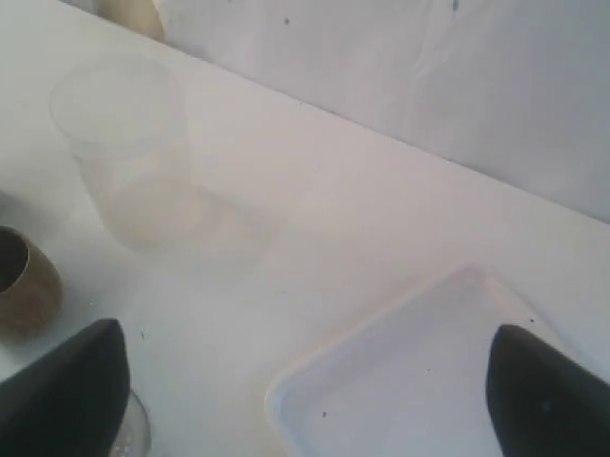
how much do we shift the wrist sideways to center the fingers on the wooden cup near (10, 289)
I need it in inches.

left 8 in

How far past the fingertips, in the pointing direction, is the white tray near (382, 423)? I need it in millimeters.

223 mm

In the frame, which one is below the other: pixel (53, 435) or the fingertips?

pixel (53, 435)

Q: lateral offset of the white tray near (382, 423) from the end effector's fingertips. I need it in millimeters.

right 60 mm

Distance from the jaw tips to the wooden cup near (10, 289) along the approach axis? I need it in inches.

9 in

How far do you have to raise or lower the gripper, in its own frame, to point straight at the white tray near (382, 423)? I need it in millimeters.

down 199 mm

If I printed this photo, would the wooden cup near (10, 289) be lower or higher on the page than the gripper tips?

higher

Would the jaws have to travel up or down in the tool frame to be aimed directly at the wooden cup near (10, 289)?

down

